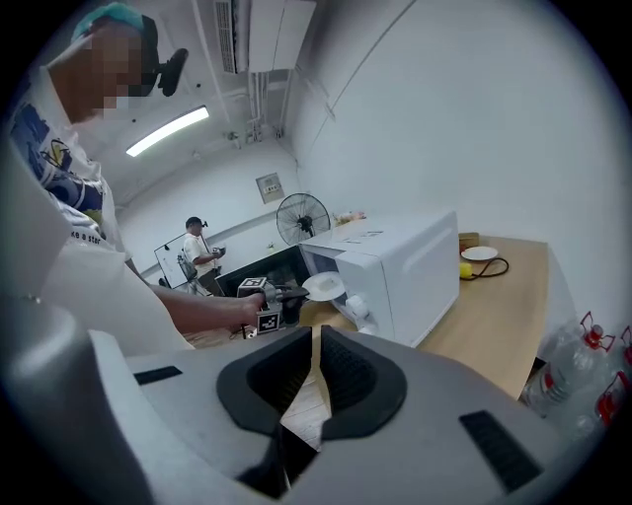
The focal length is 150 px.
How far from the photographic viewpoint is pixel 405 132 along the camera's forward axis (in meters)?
0.741

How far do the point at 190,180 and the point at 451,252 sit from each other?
3.706m

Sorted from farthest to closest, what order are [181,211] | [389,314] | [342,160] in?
[181,211] > [342,160] > [389,314]

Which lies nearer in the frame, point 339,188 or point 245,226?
point 339,188

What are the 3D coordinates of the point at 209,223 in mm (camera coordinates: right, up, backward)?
(-2037, 545, -2481)

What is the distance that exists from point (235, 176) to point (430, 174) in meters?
3.087

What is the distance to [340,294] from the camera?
1.381ft

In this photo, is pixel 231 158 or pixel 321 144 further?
pixel 231 158

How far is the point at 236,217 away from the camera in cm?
263.4

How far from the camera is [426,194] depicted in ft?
2.719

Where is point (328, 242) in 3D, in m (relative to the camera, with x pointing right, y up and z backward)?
(0.031, 0.025, -0.383)

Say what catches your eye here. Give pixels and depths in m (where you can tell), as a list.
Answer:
- fan (301, 216): 1.897 m
- small plate (480, 253)
- person (197, 252)

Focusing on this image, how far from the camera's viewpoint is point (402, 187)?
98.0cm

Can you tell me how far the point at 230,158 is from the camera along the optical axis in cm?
246.4

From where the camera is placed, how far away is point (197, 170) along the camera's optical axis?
2.274 meters

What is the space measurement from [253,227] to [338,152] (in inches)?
80.42

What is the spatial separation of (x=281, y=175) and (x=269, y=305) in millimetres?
3065

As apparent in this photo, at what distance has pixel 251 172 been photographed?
262.7cm
